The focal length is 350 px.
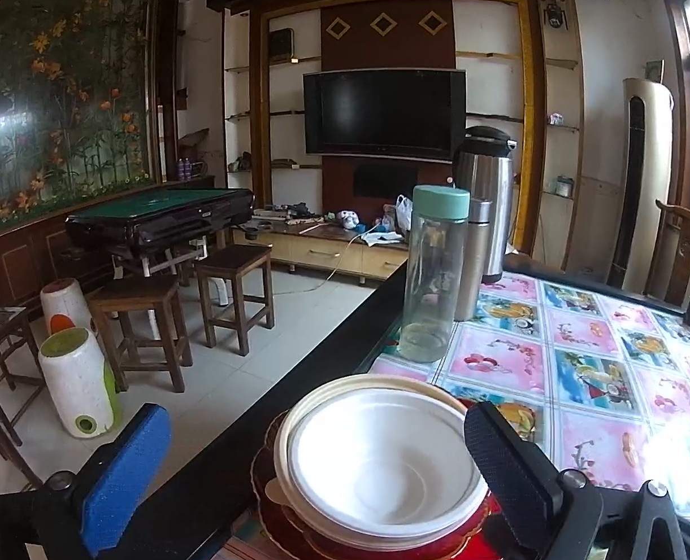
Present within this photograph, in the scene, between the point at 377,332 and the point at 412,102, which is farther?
the point at 412,102

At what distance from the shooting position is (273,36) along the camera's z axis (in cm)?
246.4

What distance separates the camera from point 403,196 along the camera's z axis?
99.40 inches

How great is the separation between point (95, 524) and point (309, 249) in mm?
2559

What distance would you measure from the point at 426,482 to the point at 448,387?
172 millimetres

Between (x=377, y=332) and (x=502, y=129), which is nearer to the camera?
(x=377, y=332)

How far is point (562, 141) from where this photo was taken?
1.896 m

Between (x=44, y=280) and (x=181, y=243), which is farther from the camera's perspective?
(x=44, y=280)

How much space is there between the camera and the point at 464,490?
18.2cm

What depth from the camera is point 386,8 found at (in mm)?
2067

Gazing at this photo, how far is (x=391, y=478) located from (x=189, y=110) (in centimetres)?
378.2

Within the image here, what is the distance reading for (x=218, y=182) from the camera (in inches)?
123.53

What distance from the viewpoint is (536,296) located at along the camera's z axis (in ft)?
2.017

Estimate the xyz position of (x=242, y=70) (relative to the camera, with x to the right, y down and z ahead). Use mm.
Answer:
(-871, -1899, 2617)

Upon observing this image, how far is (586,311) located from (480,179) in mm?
328

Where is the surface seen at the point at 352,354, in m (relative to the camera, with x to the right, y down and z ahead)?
(0.009, 0.091, 0.418)

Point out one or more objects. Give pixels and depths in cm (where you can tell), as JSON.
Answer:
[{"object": "clear bottle", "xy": [433, 278]}, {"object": "larger steel jug", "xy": [490, 198]}, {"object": "steel flask", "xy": [476, 261], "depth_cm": 48.8}]

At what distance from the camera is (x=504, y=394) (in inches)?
13.87
